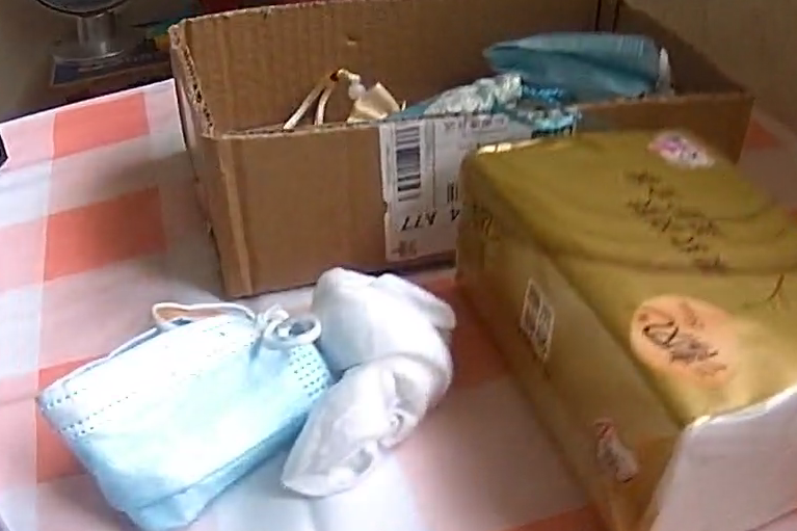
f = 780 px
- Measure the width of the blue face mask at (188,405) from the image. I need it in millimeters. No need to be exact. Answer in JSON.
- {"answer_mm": 48}
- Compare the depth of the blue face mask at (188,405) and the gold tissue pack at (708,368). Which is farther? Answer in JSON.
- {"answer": "blue face mask"}
